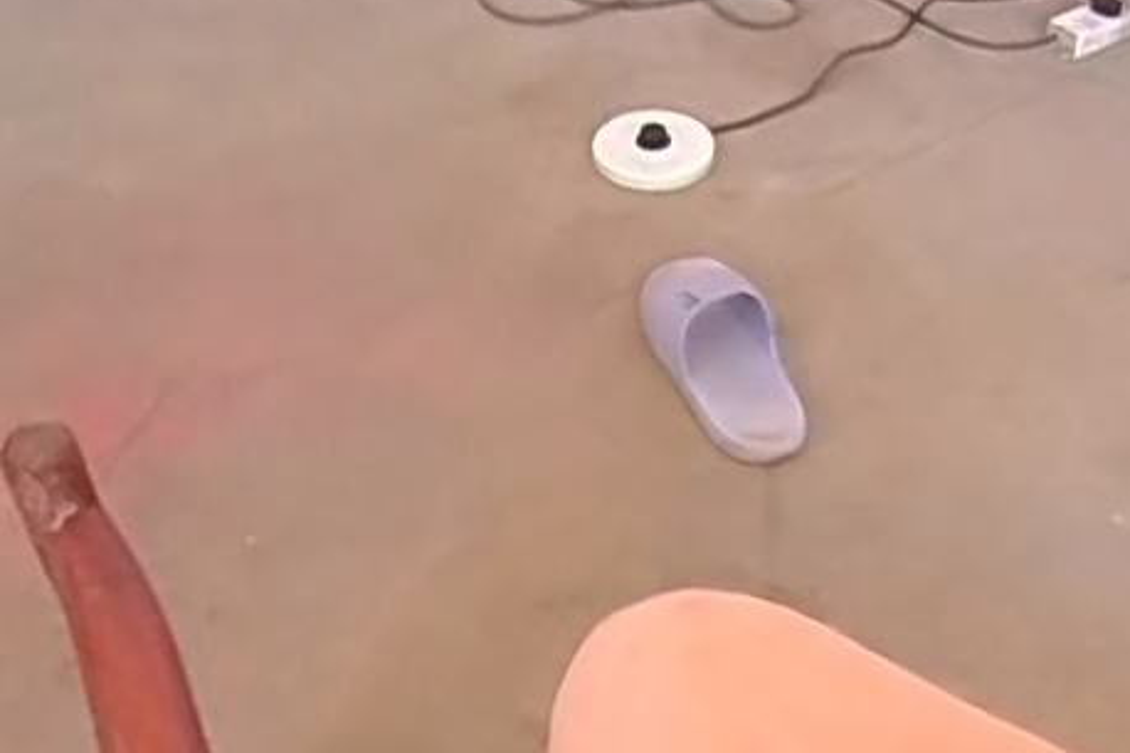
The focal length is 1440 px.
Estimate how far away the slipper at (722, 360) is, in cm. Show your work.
Opposite edges: (664, 262), (792, 455)
Physical span parallel to the image plane ≈ 19.8 cm
Span in the image = √((792 - 664)² + (455 - 262)²) = 232 px
Distance from the camera = focal length × physical span / span in the image = 1440 × 19.8 / 232 = 122.9 cm
